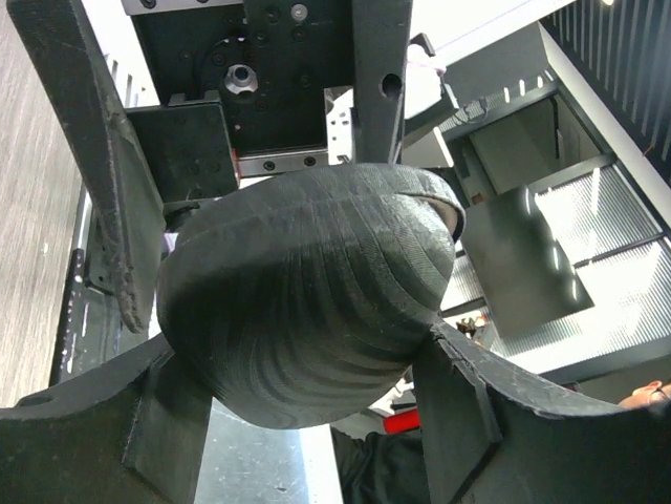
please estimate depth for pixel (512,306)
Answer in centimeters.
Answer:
approx. 376.7 cm
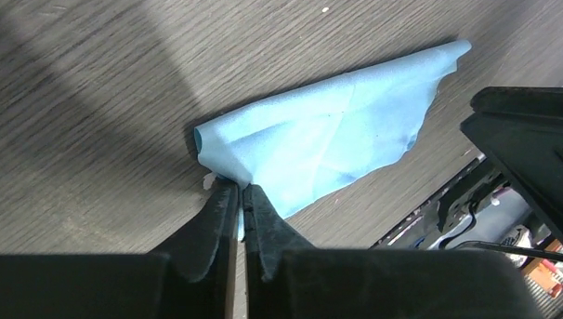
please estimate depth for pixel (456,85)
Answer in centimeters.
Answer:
approx. 22.1 cm
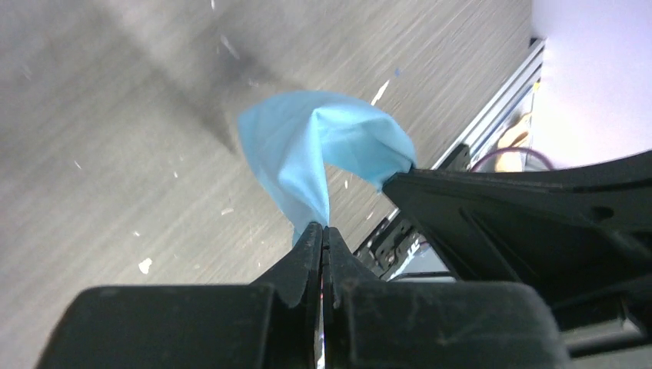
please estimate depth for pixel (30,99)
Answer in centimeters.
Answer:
approx. 15.0 cm
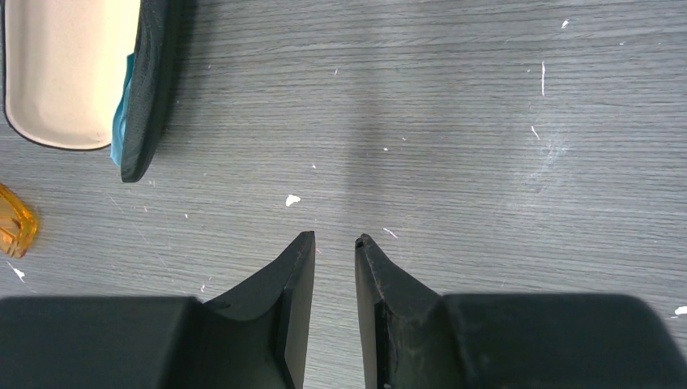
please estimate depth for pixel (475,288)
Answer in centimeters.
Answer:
approx. 21.1 cm
